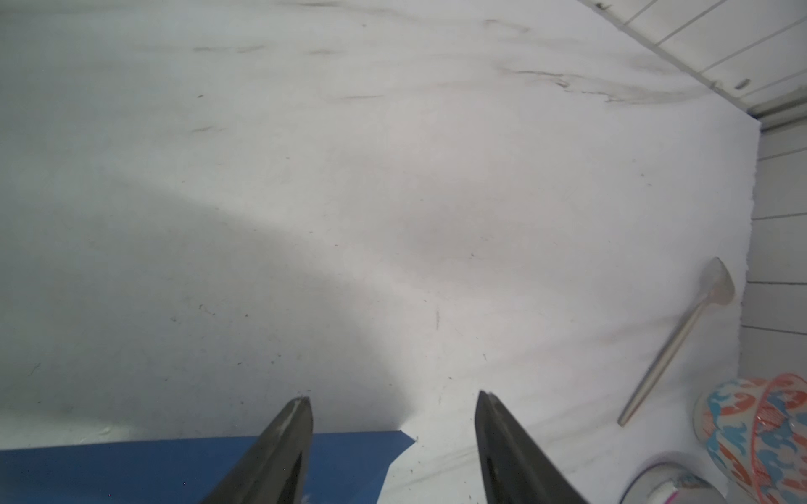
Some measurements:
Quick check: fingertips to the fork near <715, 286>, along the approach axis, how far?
21.4 cm.
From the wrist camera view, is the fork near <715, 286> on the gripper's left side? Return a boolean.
False
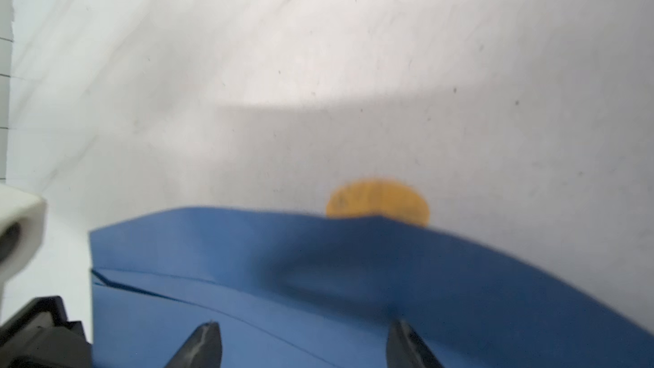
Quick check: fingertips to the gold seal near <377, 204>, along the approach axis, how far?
4.8 cm.
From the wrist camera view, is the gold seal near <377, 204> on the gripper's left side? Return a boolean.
False
